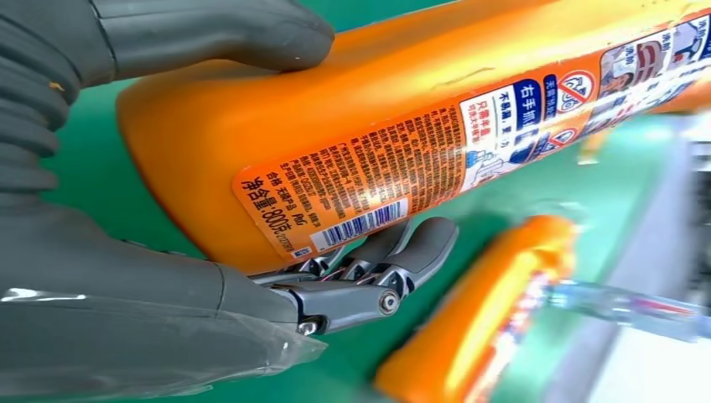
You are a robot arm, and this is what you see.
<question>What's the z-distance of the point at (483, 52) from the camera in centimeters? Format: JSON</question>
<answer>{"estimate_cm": 12.3}</answer>
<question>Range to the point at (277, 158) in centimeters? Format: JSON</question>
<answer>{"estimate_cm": 11.1}</answer>
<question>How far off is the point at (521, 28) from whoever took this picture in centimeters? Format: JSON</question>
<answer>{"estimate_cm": 12.5}</answer>
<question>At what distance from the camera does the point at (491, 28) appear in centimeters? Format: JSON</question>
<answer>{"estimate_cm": 12.4}</answer>
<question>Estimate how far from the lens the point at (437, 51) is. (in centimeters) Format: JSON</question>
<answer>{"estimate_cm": 12.0}</answer>
